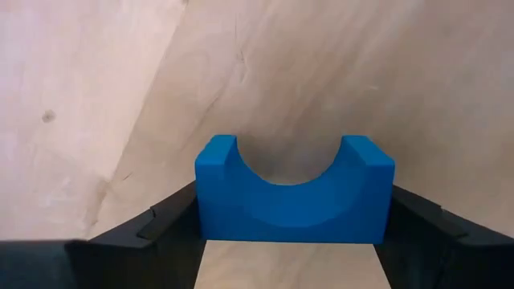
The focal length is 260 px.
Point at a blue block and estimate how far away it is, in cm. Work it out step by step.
Position in the image: (329, 209)
Opposite edges: (197, 186), (391, 190)
Span in pixels = sqrt((391 - 197)^2 + (190 - 186)^2) = 194 px
Real span: about 6.0 cm
Depth = focal length * real span / span in pixels = 260 * 6.0 / 194 = 8.0 cm
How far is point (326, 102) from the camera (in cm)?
10.8
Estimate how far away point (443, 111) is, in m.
0.106
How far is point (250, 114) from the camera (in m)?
0.111
